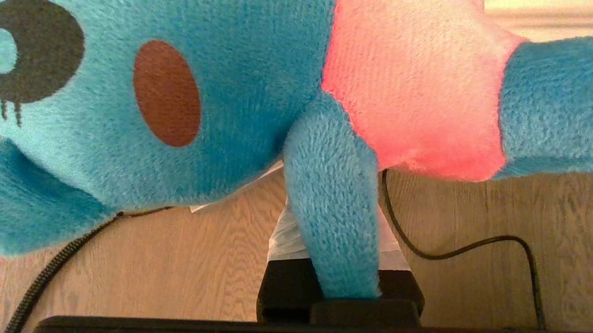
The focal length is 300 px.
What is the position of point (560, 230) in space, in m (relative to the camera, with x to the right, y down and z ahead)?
(0.512, 0.117, 0.580)

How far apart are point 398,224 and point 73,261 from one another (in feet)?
2.316

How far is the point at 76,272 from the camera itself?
2.132 ft

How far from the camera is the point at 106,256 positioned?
648 mm

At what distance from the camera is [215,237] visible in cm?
63.3

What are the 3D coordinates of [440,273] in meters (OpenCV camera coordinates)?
(0.279, 0.202, 0.584)

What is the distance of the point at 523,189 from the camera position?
0.598 meters

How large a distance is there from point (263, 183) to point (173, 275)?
0.887ft

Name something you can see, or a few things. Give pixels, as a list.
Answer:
- teal-blue toy (232, 93)

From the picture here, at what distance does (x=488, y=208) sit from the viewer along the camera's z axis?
598mm

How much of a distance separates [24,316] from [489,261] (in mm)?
968

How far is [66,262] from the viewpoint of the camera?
656 mm

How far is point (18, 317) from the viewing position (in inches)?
24.83

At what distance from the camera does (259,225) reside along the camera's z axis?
630mm

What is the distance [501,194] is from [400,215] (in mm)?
206
